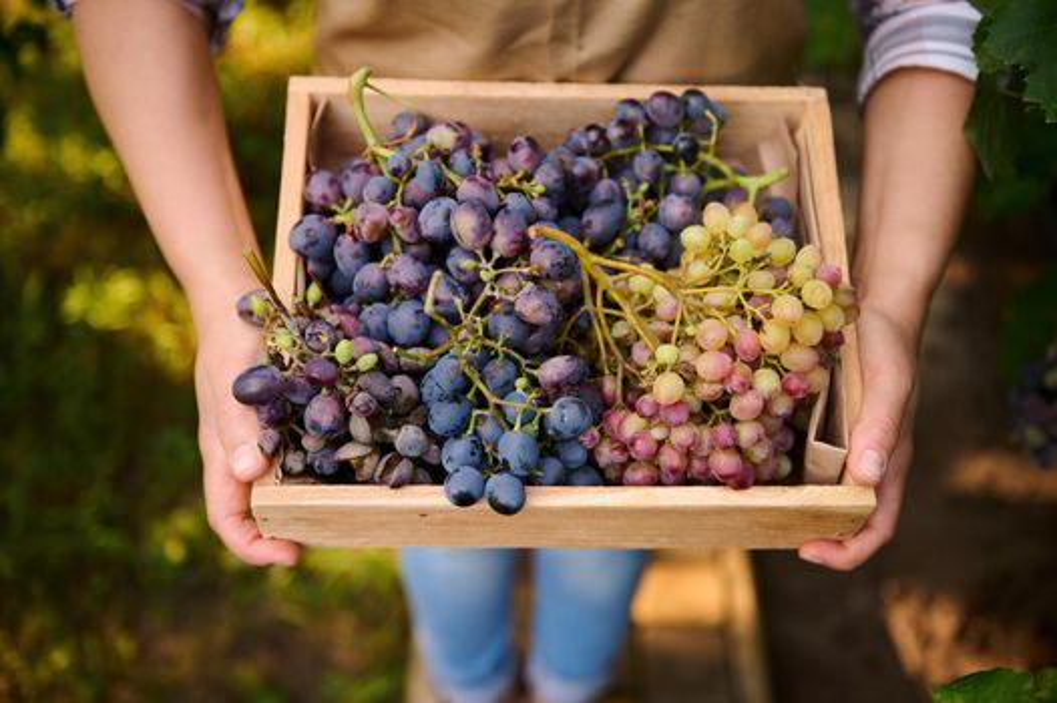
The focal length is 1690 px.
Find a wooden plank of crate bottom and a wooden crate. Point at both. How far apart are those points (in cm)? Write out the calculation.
Wooden plank of crate bottom: at (565, 519), depth ≈ 96.4 cm
Wooden crate: at (583, 507), depth ≈ 94.9 cm
Offset across the image ≈ 1.3 cm
Depth offset = 96.4 - 94.9 = 1.5 cm
Total distance = sqrt(offset across the image^2 + depth offset^2) = sqrt(1.3^2 + 1.5^2) = 2.0 cm
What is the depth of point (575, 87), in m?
1.082
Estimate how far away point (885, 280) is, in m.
1.102
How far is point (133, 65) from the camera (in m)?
1.099
